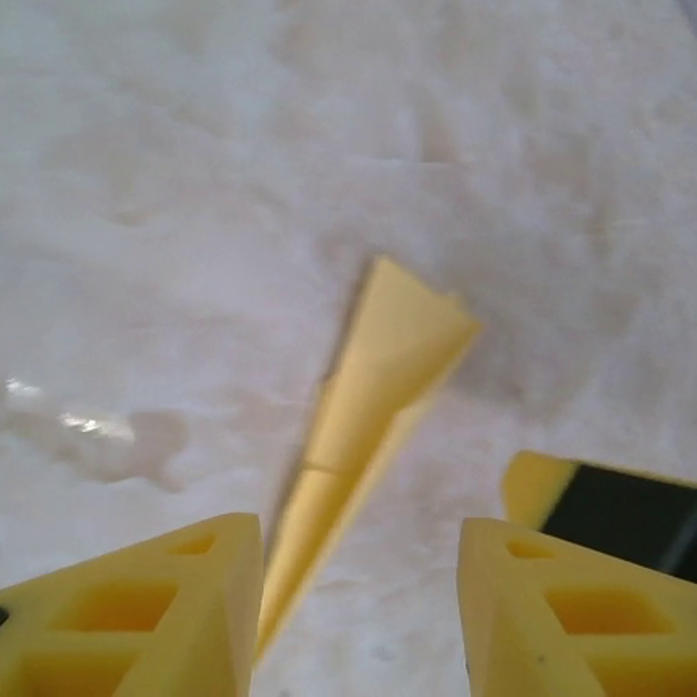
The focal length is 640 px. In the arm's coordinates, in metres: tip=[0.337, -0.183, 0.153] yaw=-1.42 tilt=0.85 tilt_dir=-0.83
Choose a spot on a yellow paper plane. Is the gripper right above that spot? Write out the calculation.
Yellow paper plane: at (411, 333)
Where the gripper would land: (47, 415)
Gap right in the image ≈ 0.159 m
Gap up in the image ≈ 0.021 m
Image right, in the arm's axes = (cos(yaw), sin(yaw)) = (cos(-1.42), sin(-1.42)) = (0.150, -0.989)
Image up, in the arm's axes = (-sin(yaw), cos(yaw)) = (0.989, 0.150)
Move = gap right × image right + gap up × image up = 0.159 × (0.150, -0.989) + 0.021 × (0.989, 0.150) = (0.045, -0.154) m
Goal = tip + move = (0.337, -0.183) + (0.045, -0.154) = (0.382, -0.337) m
Length of the move = √(0.045² + (-0.154)²) = 0.160 m
Lined up (within 0.02 m)? 0.160 ≥ 0.02, so no
